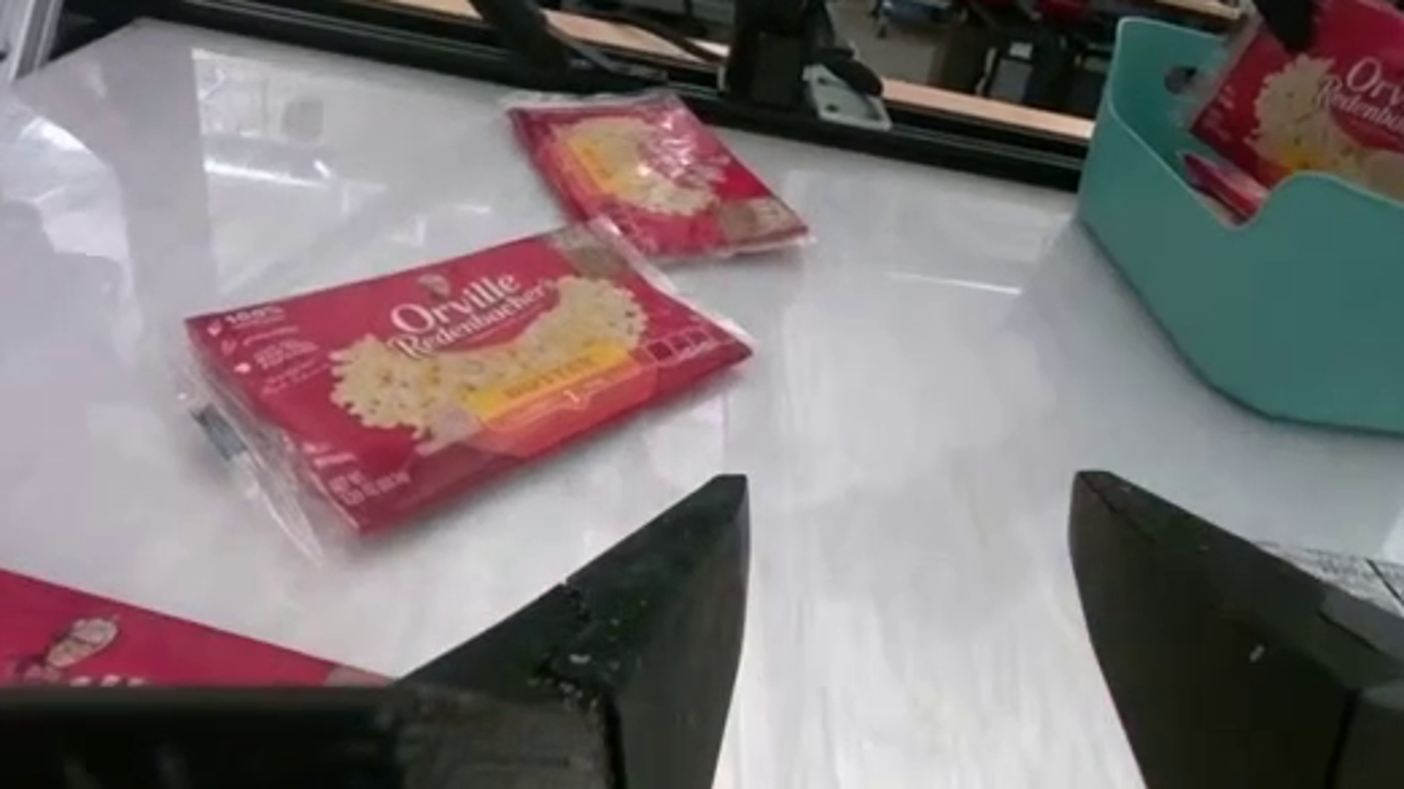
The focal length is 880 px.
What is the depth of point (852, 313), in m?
0.403
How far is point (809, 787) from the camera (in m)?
0.214
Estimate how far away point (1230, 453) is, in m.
0.381
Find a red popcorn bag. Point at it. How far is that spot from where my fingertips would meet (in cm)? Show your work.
Where the fingertips would meet: at (907, 506), depth ≈ 10.9 cm
Red popcorn bag: at (402, 381), depth ≈ 27.7 cm
Ahead = object depth - fingertip depth = 27.7 - 10.9 = 16.8 cm
Right of the fingertips ≈ -14.4 cm
Down from the fingertips ≈ -1.1 cm
Straight-line distance = sqrt(ahead^2 + right^2 + down^2) = sqrt(16.8^2 + (-14.4)^2 + (-1.1)^2) = 22.2 cm
